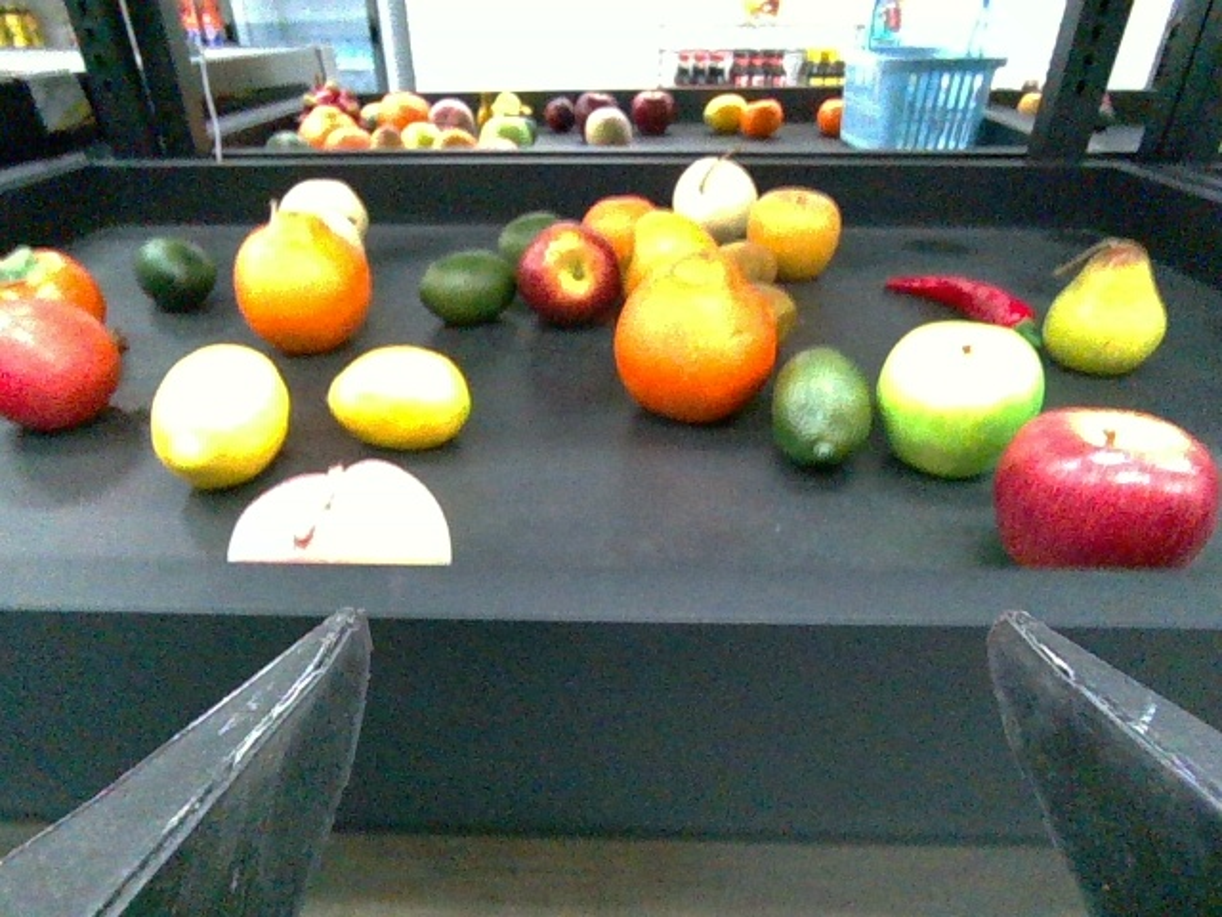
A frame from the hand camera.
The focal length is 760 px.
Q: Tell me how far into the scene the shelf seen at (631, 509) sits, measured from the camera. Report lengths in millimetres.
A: about 403 millimetres
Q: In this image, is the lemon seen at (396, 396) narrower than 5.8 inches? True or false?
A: true
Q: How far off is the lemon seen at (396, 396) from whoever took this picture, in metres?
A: about 0.427 metres
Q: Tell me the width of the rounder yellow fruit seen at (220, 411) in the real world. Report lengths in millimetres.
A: about 68 millimetres
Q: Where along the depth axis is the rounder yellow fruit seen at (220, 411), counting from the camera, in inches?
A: about 15.4 inches
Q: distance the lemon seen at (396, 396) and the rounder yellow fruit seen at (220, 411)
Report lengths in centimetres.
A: about 9.0 centimetres
